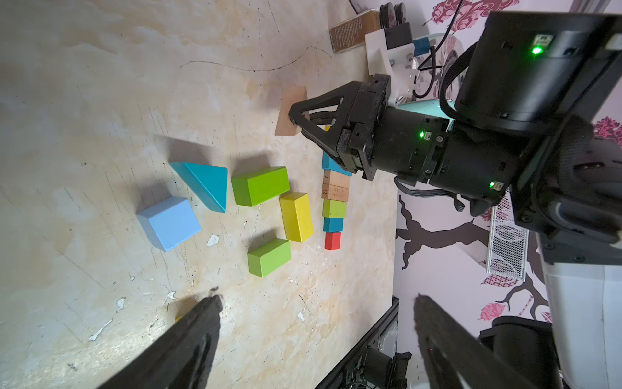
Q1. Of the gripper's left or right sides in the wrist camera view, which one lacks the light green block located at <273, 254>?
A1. right

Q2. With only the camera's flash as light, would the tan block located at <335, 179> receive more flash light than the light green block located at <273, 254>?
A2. no

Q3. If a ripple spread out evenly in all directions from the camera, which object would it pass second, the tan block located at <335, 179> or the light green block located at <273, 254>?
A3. the tan block

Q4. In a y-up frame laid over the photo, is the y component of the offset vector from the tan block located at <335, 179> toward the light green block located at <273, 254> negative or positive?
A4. negative

